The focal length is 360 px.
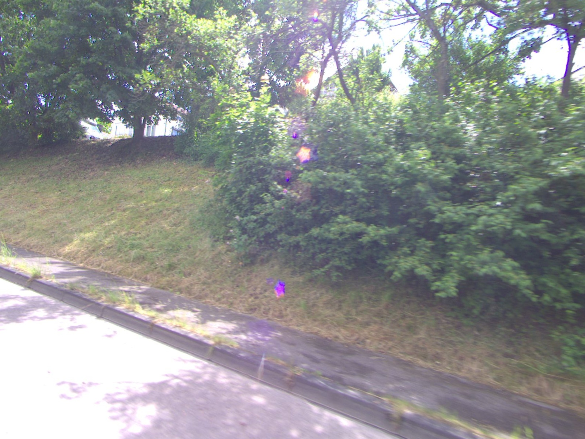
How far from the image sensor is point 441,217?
5.11 meters

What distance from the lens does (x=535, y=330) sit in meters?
4.50

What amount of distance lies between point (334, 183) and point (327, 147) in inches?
31.0

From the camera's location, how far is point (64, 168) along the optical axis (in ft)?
55.6

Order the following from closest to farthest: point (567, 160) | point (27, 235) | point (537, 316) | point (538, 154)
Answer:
point (567, 160), point (538, 154), point (537, 316), point (27, 235)

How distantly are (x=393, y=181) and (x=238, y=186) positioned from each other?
11.2 feet

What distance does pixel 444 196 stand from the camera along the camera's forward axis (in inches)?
193

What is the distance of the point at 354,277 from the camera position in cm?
601

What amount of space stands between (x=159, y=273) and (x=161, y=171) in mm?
8373

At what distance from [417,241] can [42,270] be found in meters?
6.17

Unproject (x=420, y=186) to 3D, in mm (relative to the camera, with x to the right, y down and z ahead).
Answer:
(1597, -399, 4592)

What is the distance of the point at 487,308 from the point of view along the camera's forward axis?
15.6 feet

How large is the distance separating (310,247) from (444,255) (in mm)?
2065

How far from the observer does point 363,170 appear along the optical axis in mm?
5502

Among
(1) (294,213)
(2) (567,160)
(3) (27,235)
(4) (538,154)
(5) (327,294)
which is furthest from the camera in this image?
(3) (27,235)

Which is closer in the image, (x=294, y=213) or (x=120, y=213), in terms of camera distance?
(x=294, y=213)

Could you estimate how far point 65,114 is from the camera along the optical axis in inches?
603

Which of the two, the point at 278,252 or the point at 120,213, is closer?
the point at 278,252

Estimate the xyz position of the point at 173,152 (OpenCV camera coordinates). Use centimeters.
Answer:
(-566, -305, 1700)

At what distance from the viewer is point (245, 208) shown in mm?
7327

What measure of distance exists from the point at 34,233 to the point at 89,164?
27.6 feet

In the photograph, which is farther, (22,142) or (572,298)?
(22,142)

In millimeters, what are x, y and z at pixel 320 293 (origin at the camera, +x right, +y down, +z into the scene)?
(446, 1126, 5710)
